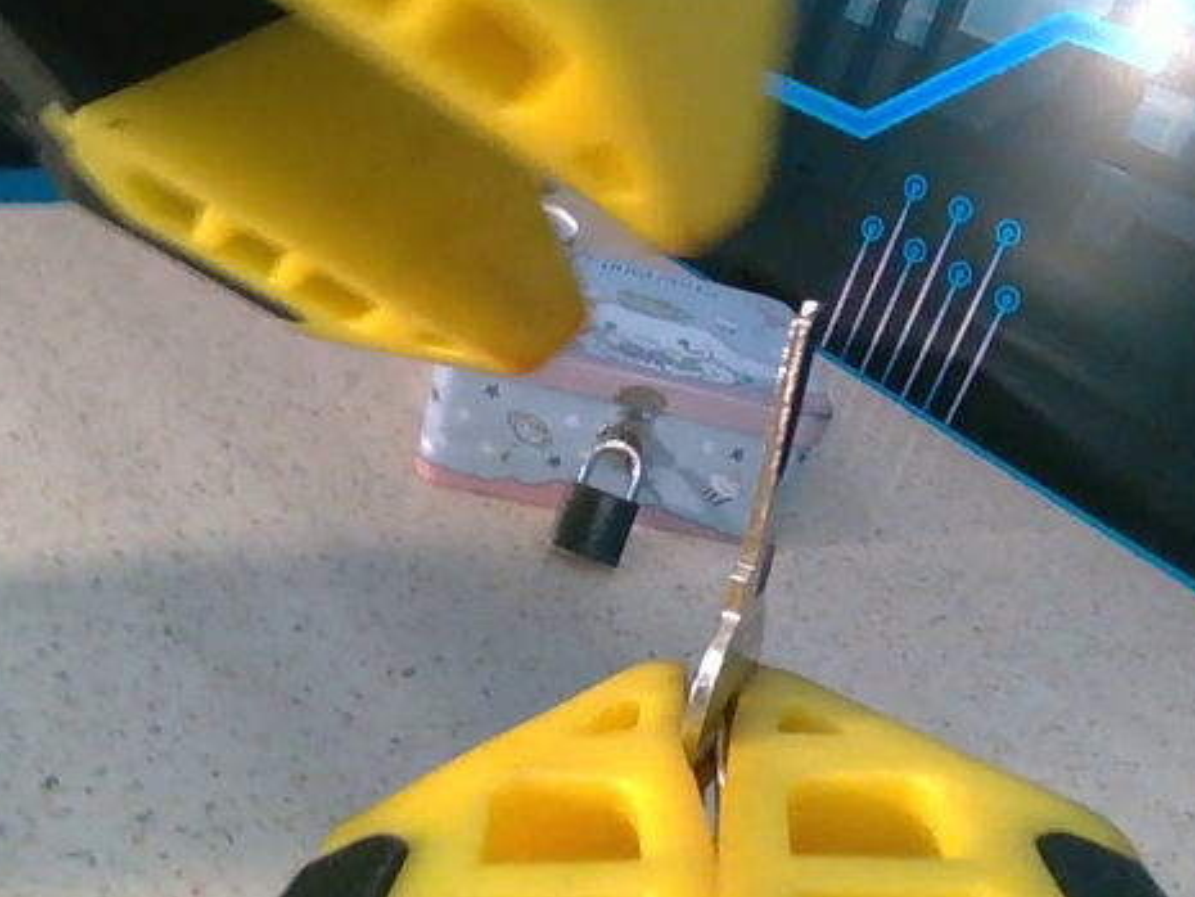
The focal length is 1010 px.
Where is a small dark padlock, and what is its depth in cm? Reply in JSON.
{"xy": [592, 523], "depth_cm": 41.9}
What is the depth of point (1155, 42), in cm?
58.2
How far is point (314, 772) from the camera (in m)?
0.30
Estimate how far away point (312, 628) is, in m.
0.34
